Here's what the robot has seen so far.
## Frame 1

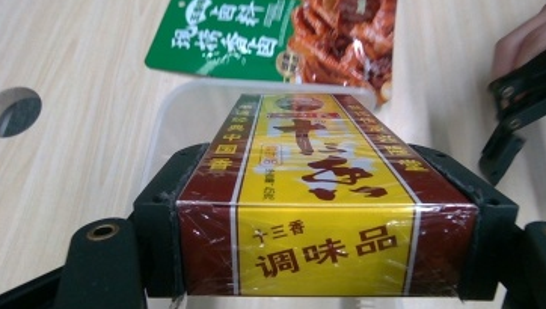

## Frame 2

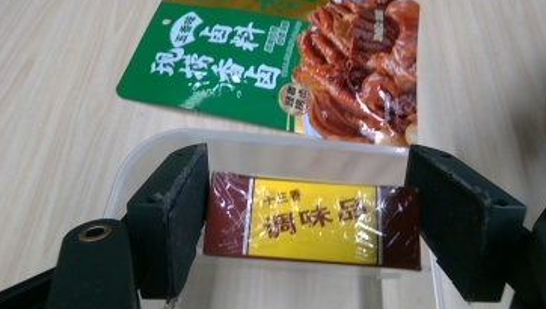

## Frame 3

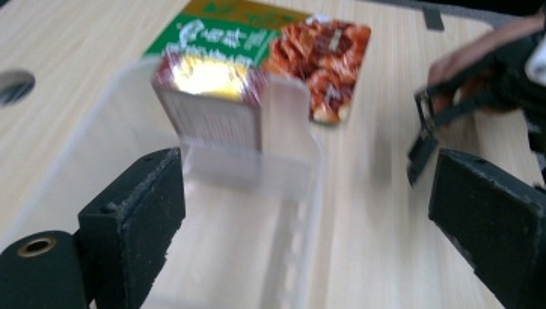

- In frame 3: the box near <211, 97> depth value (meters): 0.17
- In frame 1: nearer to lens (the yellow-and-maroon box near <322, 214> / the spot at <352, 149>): yellow-and-maroon box near <322, 214>
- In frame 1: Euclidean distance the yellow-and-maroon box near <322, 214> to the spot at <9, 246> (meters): 0.28
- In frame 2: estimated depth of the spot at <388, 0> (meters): 0.30
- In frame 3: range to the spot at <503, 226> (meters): 0.07
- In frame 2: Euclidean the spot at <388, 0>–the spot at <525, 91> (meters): 0.14
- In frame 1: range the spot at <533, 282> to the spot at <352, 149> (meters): 0.05
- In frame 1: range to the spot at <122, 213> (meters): 0.26
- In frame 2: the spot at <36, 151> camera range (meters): 0.23
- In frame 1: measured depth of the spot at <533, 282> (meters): 0.06
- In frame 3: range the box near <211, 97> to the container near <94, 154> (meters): 0.09
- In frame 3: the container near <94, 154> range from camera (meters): 0.20
